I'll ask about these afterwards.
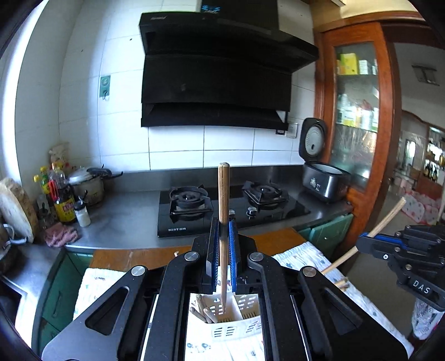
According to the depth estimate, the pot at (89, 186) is 68.1 cm from the camera.
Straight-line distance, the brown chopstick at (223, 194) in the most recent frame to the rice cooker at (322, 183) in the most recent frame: 96.5 cm.
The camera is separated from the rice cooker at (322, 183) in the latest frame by 88.5 cm.
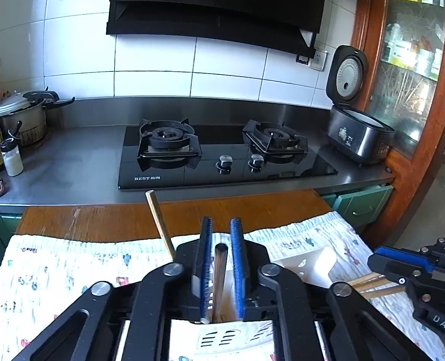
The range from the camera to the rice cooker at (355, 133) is 84.8 cm.
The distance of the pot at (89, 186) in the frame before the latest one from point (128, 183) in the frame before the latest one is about 26.1 cm.
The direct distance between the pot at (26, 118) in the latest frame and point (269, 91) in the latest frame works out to 105.0 cm.
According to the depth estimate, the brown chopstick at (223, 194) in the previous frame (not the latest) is 10.9 cm from the camera.
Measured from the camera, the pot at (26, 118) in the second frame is 58.3 cm away.
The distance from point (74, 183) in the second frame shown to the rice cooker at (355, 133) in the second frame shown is 102.6 cm.
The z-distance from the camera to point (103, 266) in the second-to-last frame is 38.9 cm.
